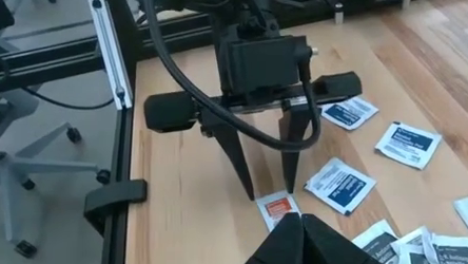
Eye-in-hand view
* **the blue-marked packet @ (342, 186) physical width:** 4.9 cm.
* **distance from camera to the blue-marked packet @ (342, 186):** 31.9 cm.
